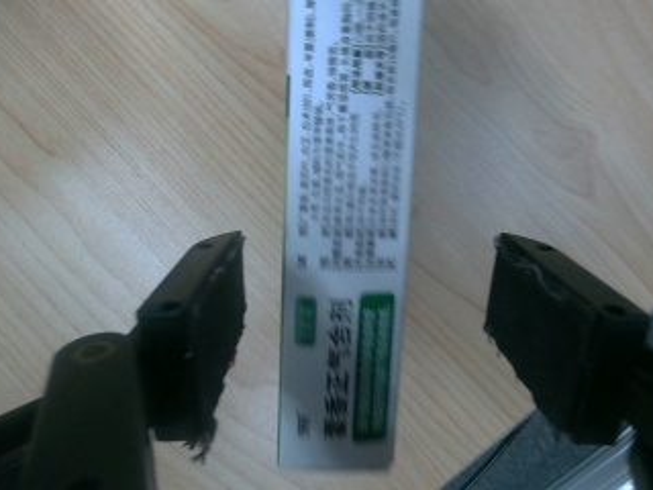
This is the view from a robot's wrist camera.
The segment joining the point at (492, 129) and the box at (349, 235) has a length of 11.8 cm.
From the viewpoint of this photo, the box at (349, 235) is 9.6 cm away.
Relative to the camera, the point at (111, 376) sits at a depth of 6.2 cm.
As far as I can tell, the point at (500, 407) is 20.5 cm from the camera.
